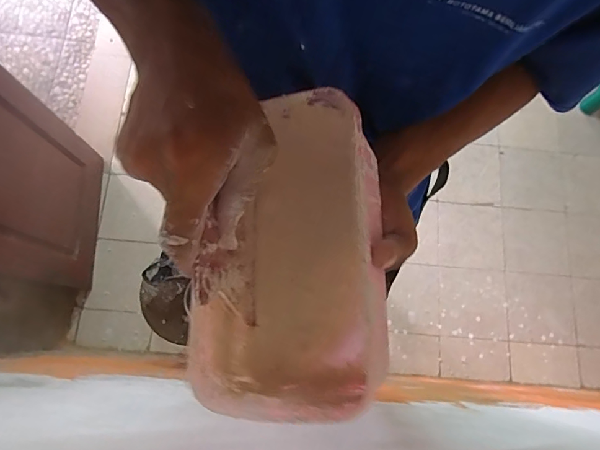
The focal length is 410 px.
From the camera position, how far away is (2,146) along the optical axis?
1312mm

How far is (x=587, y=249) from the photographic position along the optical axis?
1.786m

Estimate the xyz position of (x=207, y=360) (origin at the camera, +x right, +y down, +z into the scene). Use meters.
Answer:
(-0.055, 0.081, 0.241)

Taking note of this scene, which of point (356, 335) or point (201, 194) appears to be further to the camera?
point (356, 335)

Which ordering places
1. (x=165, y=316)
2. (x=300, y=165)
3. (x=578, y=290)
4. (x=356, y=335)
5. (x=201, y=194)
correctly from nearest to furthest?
(x=201, y=194) < (x=356, y=335) < (x=300, y=165) < (x=165, y=316) < (x=578, y=290)

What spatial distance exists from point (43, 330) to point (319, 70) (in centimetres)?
158.8

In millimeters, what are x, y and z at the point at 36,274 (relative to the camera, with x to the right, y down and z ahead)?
(-928, 174, 1429)

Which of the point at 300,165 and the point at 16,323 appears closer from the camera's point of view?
the point at 300,165

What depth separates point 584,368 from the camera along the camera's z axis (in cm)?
166.7

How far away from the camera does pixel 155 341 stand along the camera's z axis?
1672 millimetres

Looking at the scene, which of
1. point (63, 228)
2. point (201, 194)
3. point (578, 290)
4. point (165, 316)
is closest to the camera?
point (201, 194)

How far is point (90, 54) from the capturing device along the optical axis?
2.024 meters

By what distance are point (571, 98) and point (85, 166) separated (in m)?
1.736

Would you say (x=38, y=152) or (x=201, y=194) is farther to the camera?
(x=38, y=152)

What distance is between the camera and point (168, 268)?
3.925 ft

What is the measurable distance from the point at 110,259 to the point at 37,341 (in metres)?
0.423

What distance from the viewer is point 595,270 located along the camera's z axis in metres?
1.765

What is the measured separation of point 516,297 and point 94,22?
2.384 meters

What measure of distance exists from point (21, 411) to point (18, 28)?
7.473ft

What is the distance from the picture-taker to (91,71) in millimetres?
1970

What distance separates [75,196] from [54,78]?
82.1 cm

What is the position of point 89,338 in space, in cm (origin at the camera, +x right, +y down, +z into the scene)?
(-85.6, 46.0, 164.9)

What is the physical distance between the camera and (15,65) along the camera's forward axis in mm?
2033
